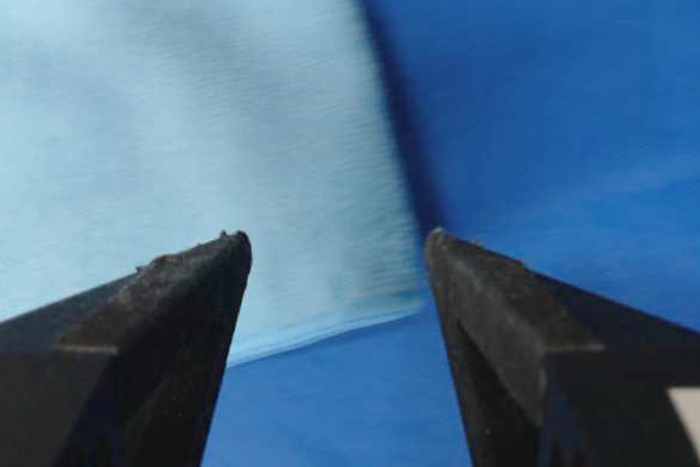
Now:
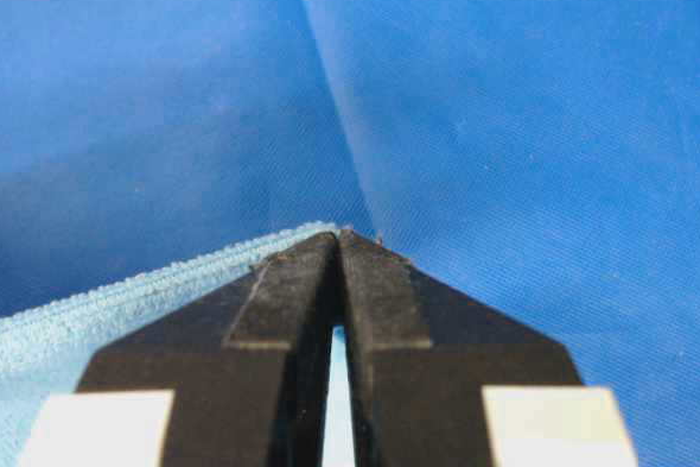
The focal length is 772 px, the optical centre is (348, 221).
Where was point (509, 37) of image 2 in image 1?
out of view
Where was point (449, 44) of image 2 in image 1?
out of view
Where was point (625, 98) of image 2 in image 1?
out of view
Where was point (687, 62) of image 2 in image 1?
out of view
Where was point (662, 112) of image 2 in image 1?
out of view
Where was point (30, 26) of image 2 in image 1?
out of view
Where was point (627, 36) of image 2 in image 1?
out of view
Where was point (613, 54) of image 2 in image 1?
out of view
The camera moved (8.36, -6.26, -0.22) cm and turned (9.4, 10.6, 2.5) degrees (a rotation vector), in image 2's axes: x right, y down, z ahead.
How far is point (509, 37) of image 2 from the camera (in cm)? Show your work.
Match in image 1: out of view, so can't triangulate
Depth by eye ≈ 27.8 cm
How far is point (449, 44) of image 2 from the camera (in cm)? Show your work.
Match in image 1: out of view, so can't triangulate
Depth by eye ≈ 27.4 cm
